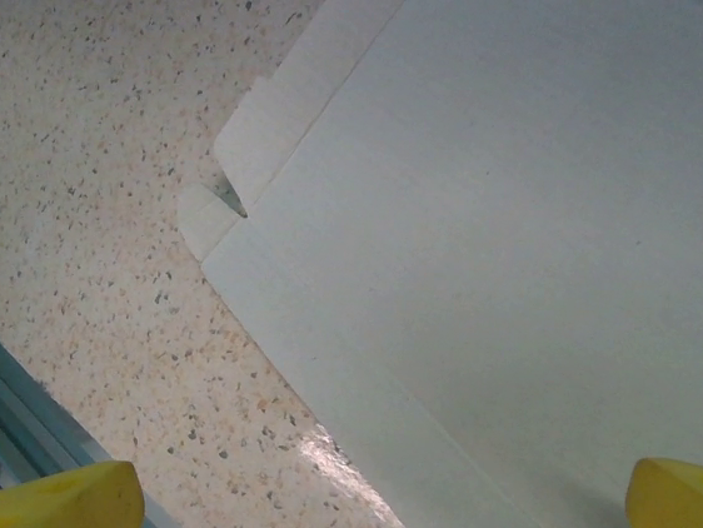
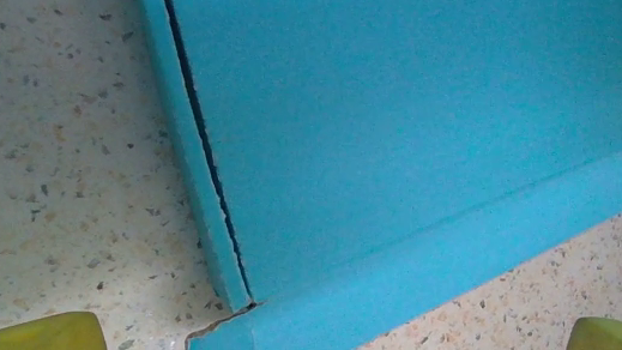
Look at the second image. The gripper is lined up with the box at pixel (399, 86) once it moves two centimetres to the right and three centimetres up.
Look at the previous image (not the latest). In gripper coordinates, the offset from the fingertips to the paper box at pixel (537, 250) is four centimetres to the right, three centimetres up and six centimetres forward.
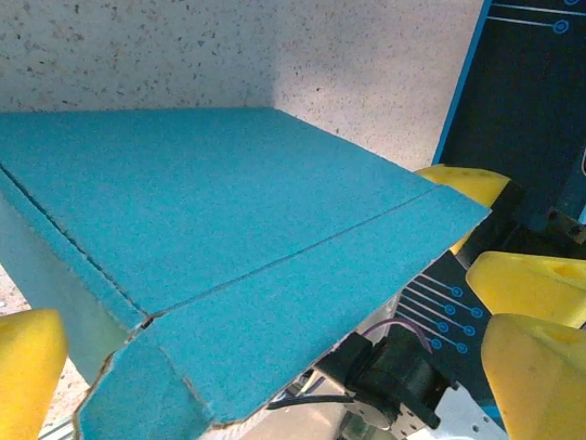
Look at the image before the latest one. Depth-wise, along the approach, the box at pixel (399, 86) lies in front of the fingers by eight centimetres.
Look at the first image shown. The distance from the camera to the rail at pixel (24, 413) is twenty-four centimetres.
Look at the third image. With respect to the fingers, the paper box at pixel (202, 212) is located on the left.
